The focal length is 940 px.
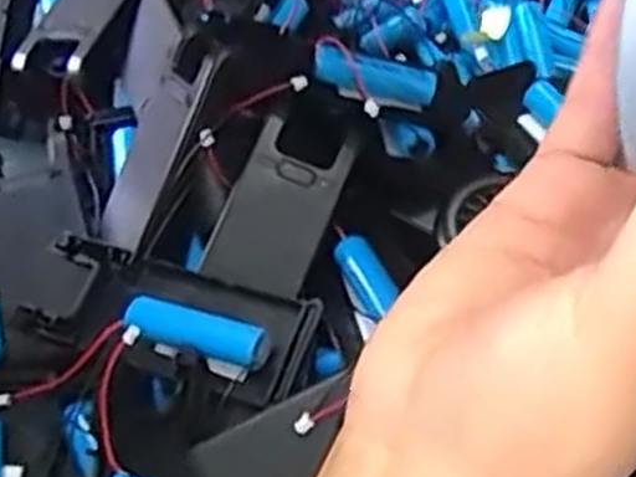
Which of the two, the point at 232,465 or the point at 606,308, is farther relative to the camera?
the point at 232,465

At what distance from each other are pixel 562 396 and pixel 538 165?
0.247ft

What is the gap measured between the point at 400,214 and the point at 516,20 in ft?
0.440

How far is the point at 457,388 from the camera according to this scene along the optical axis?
0.165m

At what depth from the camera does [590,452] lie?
15.3 centimetres

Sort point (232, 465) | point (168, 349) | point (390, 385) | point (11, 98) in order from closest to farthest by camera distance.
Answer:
point (390, 385)
point (232, 465)
point (168, 349)
point (11, 98)

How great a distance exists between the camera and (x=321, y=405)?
0.292 meters

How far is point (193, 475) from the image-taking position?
29.8 centimetres

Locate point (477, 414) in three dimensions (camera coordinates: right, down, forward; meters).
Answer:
(0.027, 0.030, 0.160)

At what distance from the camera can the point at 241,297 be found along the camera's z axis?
0.339 metres

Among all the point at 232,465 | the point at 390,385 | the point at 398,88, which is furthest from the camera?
the point at 398,88

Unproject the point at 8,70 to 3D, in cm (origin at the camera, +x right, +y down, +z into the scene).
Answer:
(-13.3, -7.4, 43.5)

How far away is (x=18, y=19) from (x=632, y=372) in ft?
1.267

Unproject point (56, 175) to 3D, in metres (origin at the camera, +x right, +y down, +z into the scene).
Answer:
(-0.103, -0.025, 0.397)

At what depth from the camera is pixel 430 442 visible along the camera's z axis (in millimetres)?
169

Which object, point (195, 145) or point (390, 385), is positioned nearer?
point (390, 385)

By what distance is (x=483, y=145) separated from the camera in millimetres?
394

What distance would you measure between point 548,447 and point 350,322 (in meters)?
0.195

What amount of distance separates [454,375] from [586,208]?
63mm

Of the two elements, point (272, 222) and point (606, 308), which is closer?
point (606, 308)

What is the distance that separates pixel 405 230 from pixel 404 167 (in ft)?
0.097

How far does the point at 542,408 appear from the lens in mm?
153

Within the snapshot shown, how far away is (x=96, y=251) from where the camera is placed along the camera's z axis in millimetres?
350
